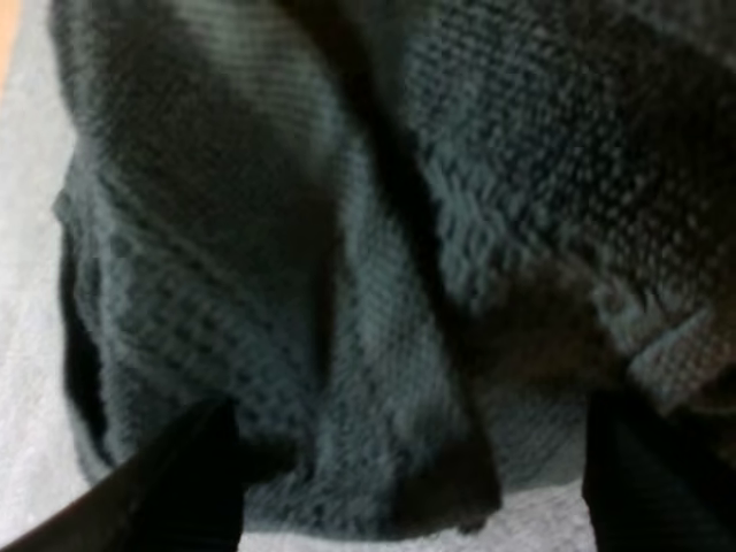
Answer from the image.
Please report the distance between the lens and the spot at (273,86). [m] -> 0.145 m.
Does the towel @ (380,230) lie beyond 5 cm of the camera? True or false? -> true
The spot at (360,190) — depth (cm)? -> 13.2 cm.
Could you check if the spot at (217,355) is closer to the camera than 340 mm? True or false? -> true
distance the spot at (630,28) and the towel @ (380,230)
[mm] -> 51 mm
